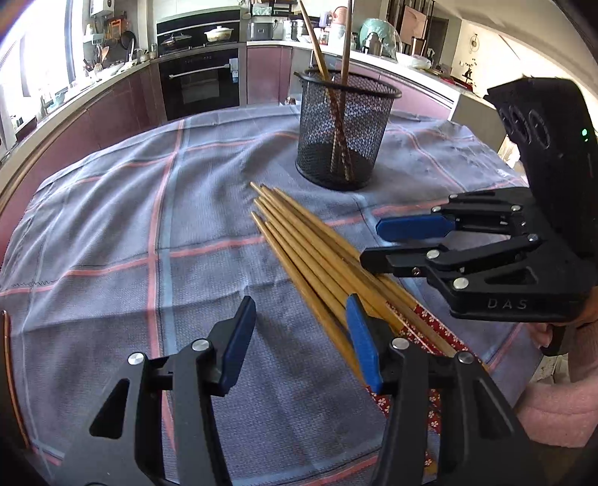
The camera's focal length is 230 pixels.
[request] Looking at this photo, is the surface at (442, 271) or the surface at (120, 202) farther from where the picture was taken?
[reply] surface at (120, 202)
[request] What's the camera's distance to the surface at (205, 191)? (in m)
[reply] 0.189
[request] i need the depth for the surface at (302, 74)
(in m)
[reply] 0.151
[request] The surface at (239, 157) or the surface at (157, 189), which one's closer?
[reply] surface at (157, 189)
